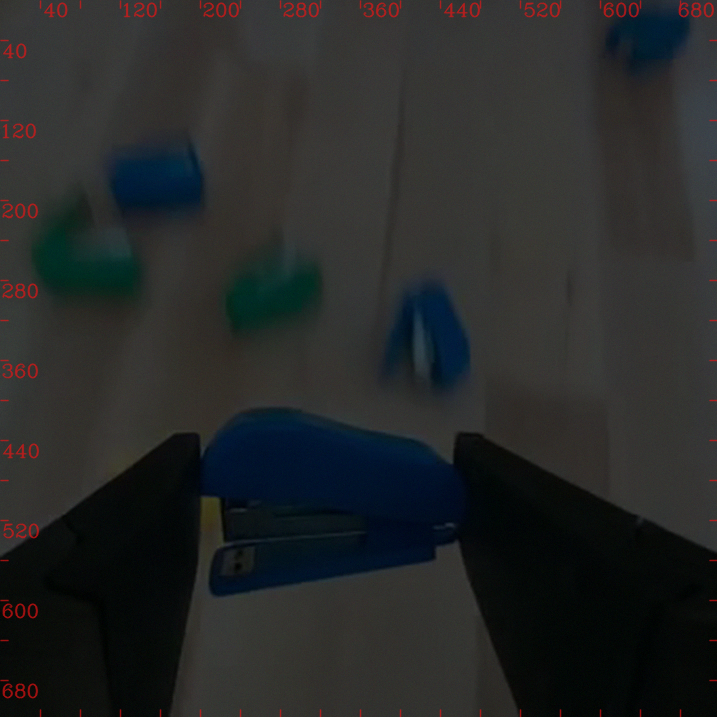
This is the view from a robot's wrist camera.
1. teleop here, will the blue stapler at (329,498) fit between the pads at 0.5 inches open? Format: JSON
{"estimate": false}
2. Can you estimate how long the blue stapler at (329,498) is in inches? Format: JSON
{"estimate_in": 1.4}
